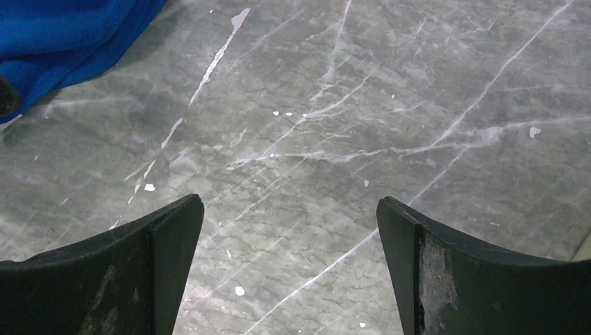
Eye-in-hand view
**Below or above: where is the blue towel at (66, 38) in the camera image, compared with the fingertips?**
above

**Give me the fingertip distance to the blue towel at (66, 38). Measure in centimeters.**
23.6

